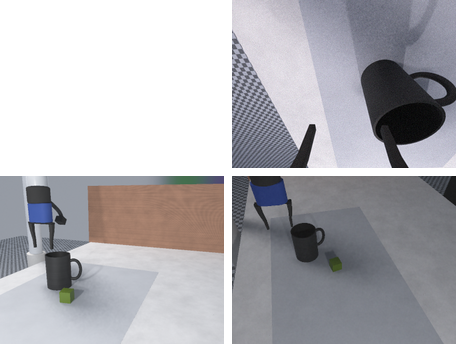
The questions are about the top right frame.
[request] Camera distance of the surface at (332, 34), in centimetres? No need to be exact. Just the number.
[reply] 18
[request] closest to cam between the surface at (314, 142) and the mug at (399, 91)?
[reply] mug at (399, 91)
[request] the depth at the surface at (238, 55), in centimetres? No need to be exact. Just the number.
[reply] 103
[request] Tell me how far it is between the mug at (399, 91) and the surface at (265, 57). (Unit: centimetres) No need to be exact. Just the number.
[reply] 22
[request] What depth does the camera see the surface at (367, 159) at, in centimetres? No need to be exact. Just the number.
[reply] 40
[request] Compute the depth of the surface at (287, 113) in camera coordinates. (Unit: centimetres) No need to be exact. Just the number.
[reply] 27
